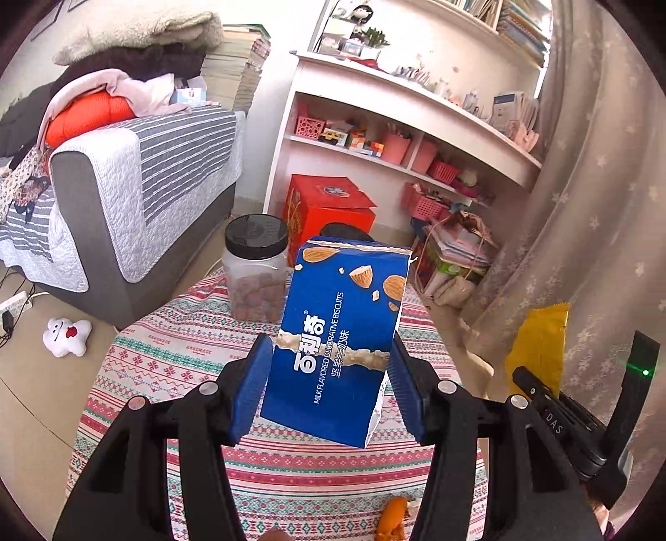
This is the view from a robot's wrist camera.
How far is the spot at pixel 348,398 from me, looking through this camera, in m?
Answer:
around 0.109m
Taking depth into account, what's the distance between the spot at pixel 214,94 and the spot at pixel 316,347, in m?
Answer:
around 0.928m
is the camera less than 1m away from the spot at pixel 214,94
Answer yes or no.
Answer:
yes
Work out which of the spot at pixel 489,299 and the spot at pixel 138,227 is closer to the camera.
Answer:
the spot at pixel 138,227
